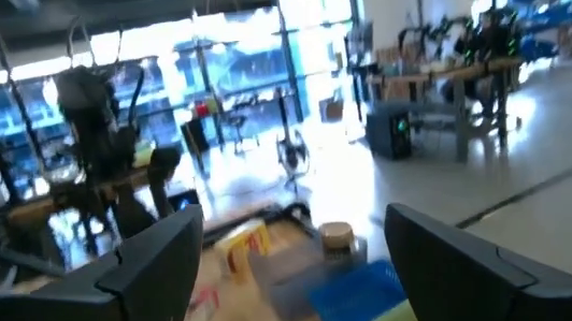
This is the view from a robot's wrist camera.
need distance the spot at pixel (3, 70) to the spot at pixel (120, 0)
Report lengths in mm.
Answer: 1297
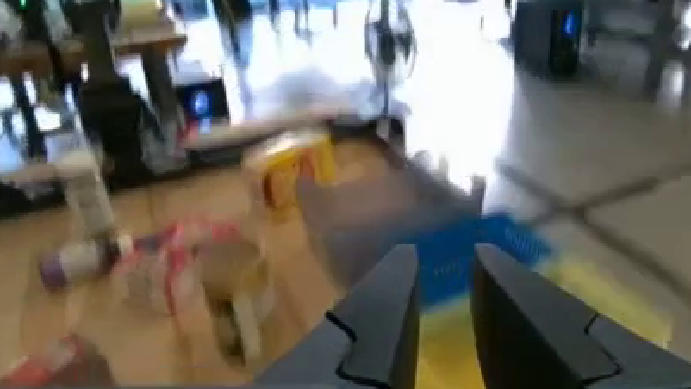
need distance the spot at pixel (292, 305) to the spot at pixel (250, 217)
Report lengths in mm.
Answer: 195
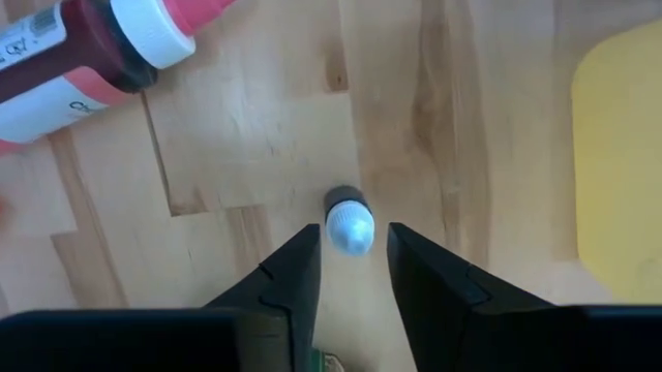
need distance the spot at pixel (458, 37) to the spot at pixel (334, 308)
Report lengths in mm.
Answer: 133
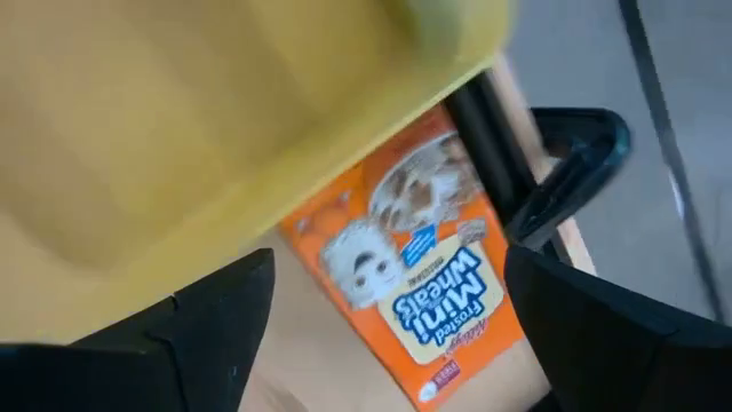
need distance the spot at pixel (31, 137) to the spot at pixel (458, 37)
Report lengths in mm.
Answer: 156
